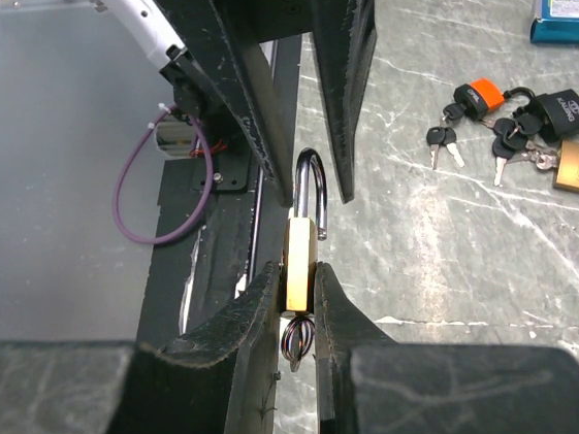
The camera sees the spot at column 110, row 252 at a depth of 50.2 centimeters.
The range from the camera to the spot at column 258, row 313 is 9.6 centimeters.
Seen from the camera, the spot at column 143, row 258 lies at a depth of 49.0 centimeters.
The direct distance between the spot at column 308, row 326 and the spot at column 258, row 313 works out to 4.0 centimeters.
Of the spot at column 308, row 326 and the spot at column 513, row 319, the camera is closer to the spot at column 308, row 326.
